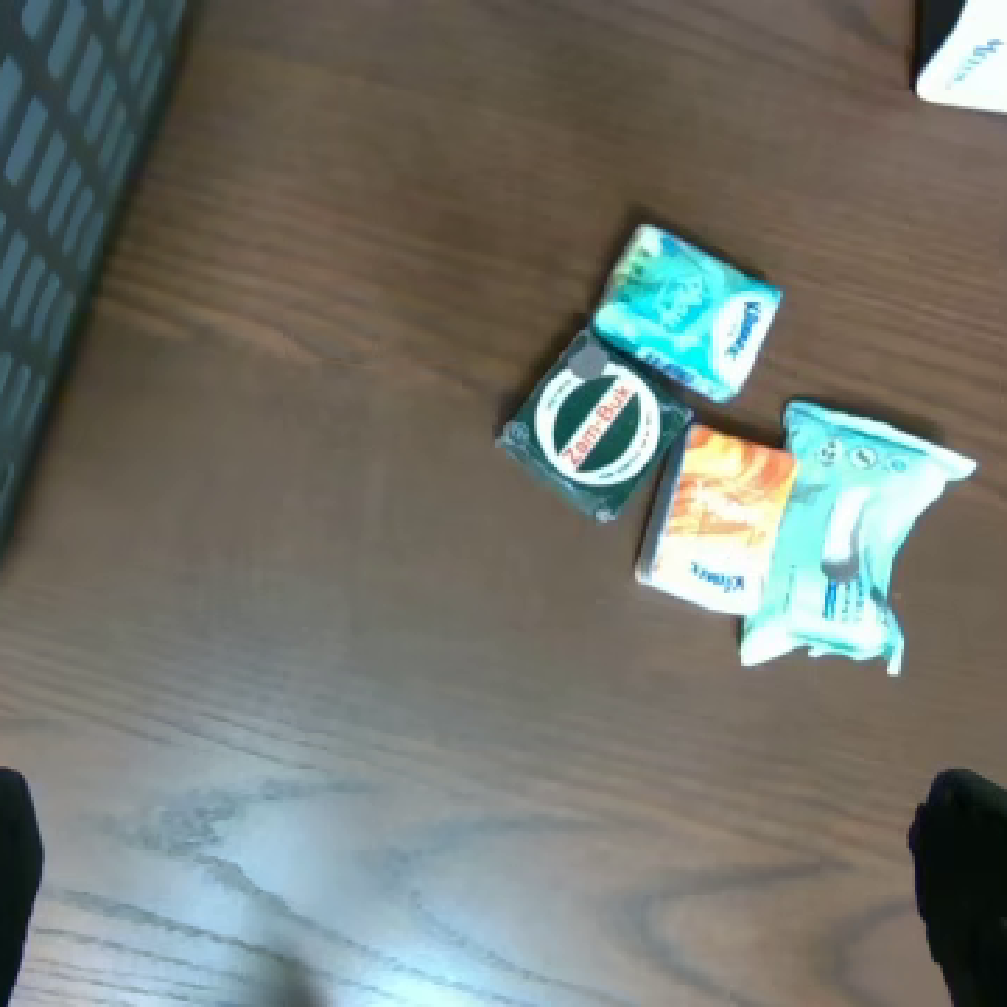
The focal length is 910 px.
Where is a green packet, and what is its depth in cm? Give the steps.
Position in the image: (594, 429)
Edges: (541, 384), (650, 472)
Size in the image = sqrt((650 - 541)**2 + (472 - 384)**2) = 140 px
Actual size ~ 6.2 cm
Depth = focal length * actual size / size in the image = 910 * 6.2 / 140 = 40.3 cm
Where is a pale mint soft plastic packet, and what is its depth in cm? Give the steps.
Position in the image: (874, 474)
Edges: (838, 653), (883, 425)
Size in the image = sqrt((883 - 838)**2 + (653 - 425)**2) = 232 px
Actual size ~ 10.6 cm
Depth = focal length * actual size / size in the image = 910 * 10.6 / 232 = 41.6 cm
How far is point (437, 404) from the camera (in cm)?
42.4
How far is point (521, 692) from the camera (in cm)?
41.7
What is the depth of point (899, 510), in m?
0.41
